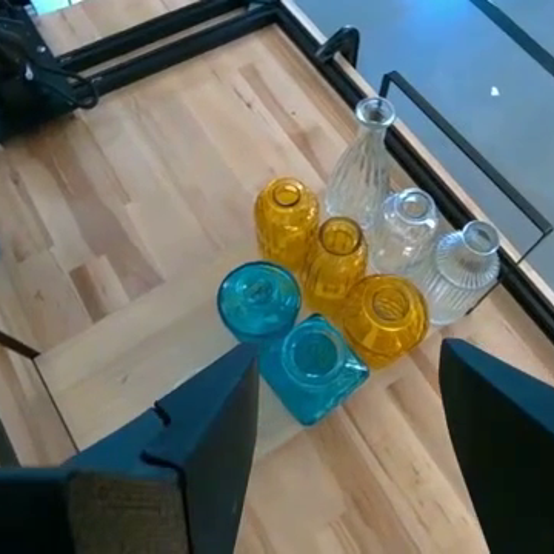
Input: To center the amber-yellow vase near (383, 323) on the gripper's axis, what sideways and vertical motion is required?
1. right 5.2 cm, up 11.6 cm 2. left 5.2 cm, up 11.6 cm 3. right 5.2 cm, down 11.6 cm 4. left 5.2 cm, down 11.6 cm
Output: 3
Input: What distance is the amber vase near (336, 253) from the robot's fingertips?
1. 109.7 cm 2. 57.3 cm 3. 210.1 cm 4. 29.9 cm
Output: 4
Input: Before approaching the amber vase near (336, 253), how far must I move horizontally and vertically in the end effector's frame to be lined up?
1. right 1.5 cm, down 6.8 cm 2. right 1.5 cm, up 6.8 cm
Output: 1
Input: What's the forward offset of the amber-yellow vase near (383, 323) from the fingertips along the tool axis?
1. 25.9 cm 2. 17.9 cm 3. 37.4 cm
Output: 1
